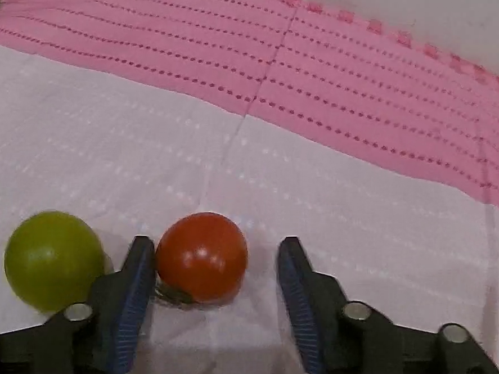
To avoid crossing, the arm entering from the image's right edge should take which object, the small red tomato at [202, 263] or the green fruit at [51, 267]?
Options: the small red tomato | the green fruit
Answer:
the small red tomato
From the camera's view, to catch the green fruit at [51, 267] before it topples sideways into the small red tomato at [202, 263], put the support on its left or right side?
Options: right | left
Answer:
right
